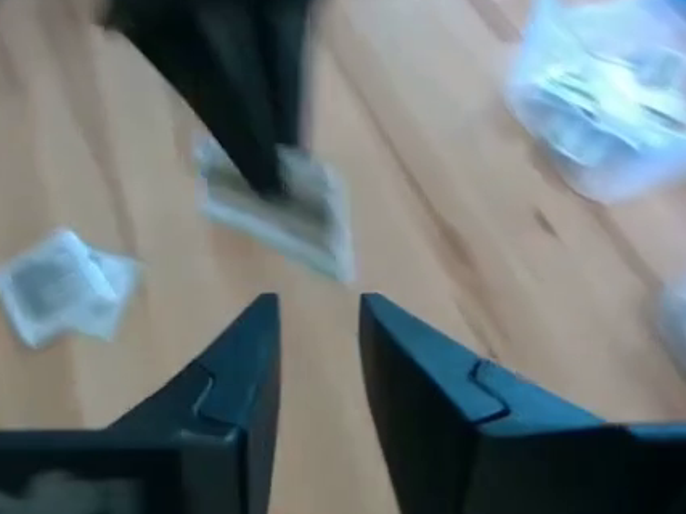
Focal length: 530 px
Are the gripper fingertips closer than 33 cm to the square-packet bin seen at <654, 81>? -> no
